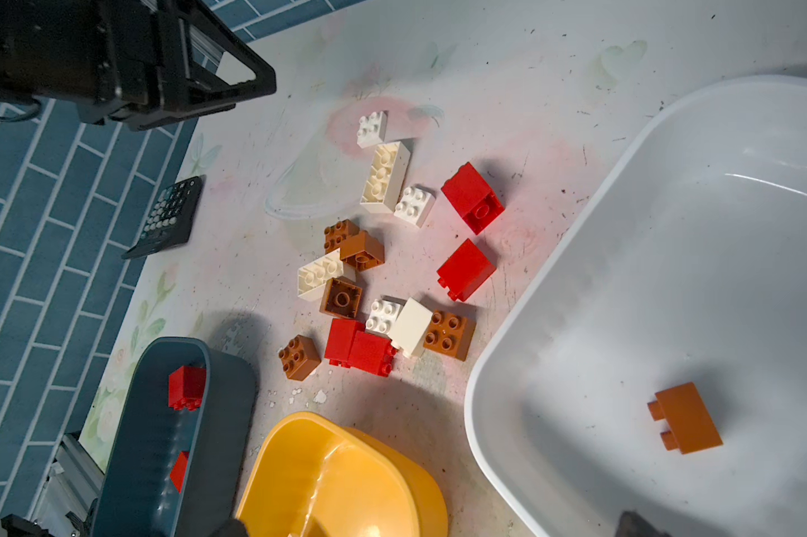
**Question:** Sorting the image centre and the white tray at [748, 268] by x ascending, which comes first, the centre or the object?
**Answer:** the centre

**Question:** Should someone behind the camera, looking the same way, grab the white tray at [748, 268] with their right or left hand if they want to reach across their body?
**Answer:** left

